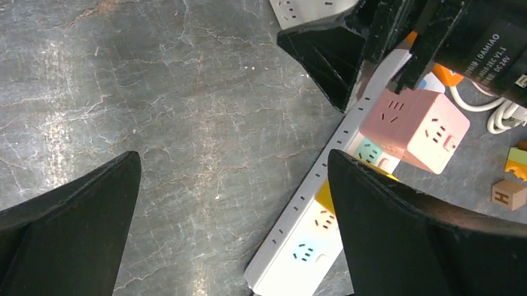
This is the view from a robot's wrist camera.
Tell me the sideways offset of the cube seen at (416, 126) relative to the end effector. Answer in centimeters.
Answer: right: 15.8
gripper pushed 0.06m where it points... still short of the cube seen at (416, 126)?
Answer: yes
